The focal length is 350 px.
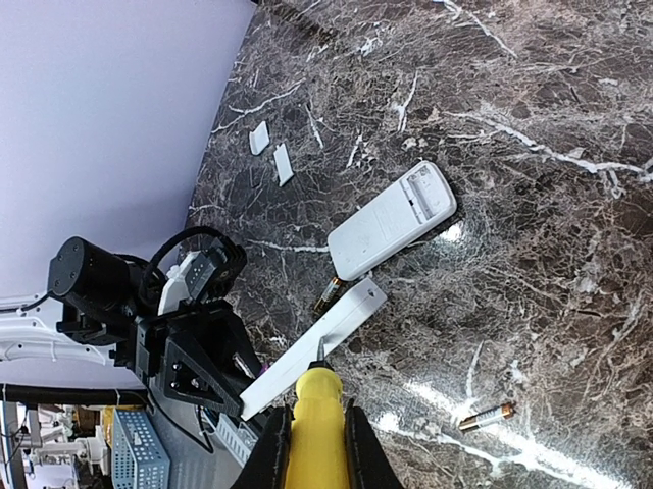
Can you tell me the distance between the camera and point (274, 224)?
1.484 feet

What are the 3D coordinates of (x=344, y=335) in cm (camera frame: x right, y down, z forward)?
(1.6, 5.3, 19.9)

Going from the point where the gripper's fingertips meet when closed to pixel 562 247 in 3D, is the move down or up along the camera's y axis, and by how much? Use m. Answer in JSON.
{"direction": "up", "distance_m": 0.051}

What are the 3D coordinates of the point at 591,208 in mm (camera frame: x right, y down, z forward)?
(191, -26, 191)

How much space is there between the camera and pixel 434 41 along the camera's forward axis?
1.007 feet

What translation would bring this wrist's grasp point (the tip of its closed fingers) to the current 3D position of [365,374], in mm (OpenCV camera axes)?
(46, 70, 218)

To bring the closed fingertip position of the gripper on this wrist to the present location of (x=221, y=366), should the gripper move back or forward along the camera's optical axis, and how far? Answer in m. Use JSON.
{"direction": "forward", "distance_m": 0.174}

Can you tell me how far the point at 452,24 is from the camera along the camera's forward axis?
292mm

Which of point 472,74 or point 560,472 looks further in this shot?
point 472,74

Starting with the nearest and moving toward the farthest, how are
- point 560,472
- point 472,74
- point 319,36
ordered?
point 560,472 → point 472,74 → point 319,36

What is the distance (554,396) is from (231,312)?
0.892ft

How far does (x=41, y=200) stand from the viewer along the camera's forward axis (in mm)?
524

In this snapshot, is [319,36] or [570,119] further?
[319,36]

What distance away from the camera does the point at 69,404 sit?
0.602 m

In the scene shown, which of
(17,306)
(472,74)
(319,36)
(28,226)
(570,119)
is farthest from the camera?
(28,226)

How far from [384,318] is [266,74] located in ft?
1.485

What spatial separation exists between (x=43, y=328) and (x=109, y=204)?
14.65 inches

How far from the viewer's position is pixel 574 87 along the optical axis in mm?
202

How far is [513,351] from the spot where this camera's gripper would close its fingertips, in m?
0.191

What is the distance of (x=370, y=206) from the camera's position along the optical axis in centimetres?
31.7

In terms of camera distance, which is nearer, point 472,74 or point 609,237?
point 609,237

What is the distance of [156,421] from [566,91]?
90.3 cm

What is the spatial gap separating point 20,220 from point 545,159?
0.793m

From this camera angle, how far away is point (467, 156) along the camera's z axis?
0.887 feet

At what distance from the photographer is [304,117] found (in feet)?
1.456

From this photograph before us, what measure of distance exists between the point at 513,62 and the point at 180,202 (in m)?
0.656

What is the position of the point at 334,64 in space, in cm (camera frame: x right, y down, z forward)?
(2.3, -23.8, 41.9)
